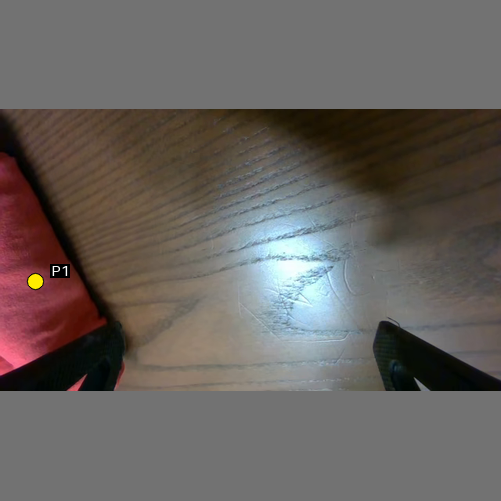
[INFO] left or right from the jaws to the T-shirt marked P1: Left
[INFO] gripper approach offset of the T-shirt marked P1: 2.2 inches
